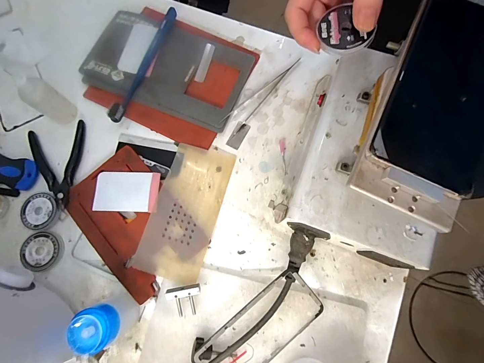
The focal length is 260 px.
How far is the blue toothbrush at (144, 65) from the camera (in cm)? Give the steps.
Edge pixels: (176, 11), (111, 120)
Actual size parallel to the image plane ≈ 18.0 cm
Apparent size = sqrt((176 - 111)^2 + (120 - 11)^2) = 127 px
Distance = focal length * actual size / apparent size = 260 * 18.0 / 127 = 36.9 cm
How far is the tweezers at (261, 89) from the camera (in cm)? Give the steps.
Edge pixels: (220, 122), (301, 58)
Actual size parallel to the image plane ≈ 14.4 cm
Apparent size = sqrt((301 - 220)^2 + (122 - 58)^2) = 103 px
Distance = focal length * actual size / apparent size = 260 * 14.4 / 103 = 36.3 cm
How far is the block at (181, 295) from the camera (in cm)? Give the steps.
Edge pixels: (164, 293), (200, 293)
Actual size parallel to the image plane ≈ 4.0 cm
Apparent size = 200 - 164 = 36 px
Distance = focal length * actual size / apparent size = 260 * 4.0 / 36 = 28.9 cm
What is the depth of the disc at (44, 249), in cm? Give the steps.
Edge pixels: (19, 251), (63, 251)
Actual size parallel to the image plane ≈ 5.4 cm
Apparent size = 63 - 19 = 44 px
Distance = focal length * actual size / apparent size = 260 * 5.4 / 44 = 31.9 cm
